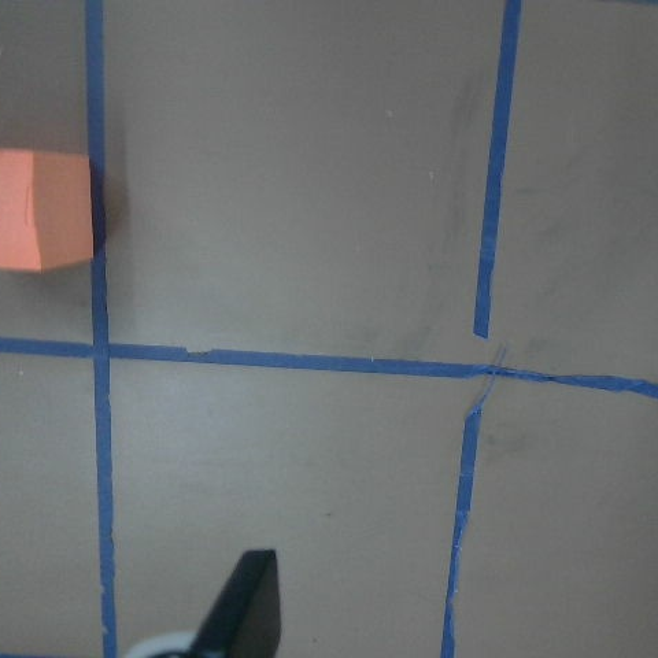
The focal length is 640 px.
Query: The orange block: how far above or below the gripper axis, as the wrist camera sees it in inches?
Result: 4.1 up
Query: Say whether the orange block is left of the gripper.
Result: Yep.
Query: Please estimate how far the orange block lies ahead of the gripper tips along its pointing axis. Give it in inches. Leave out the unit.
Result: 7.2
